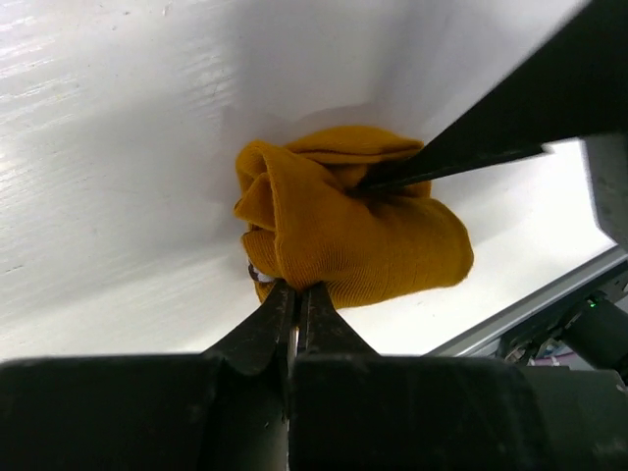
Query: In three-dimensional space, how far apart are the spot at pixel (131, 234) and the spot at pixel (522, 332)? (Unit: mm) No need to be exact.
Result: 361
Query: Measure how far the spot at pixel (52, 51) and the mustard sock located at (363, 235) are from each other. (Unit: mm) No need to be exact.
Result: 99
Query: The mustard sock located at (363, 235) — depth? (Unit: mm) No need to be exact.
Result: 127
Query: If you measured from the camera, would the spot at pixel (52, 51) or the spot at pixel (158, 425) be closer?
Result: spot at pixel (158, 425)
